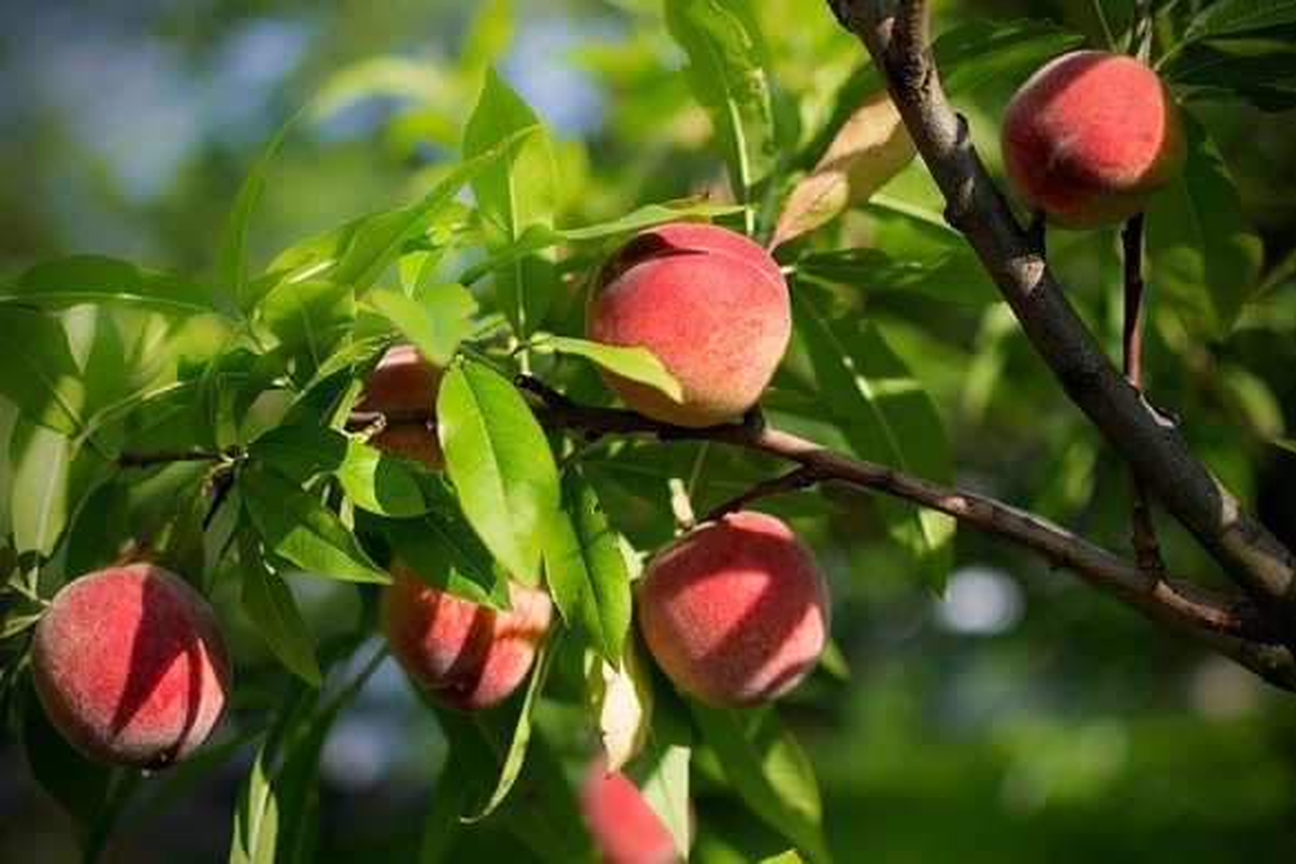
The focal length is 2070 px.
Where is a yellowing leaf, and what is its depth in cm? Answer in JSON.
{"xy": [847, 169], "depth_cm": 70.1}
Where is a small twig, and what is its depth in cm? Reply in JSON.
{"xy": [1135, 377], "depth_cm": 65.4}
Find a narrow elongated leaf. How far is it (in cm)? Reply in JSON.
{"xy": [882, 422], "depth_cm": 75.8}
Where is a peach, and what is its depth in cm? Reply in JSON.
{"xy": [692, 320], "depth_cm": 62.1}
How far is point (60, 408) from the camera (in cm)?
70.5
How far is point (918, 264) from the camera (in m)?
0.732
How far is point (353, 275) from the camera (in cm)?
63.9
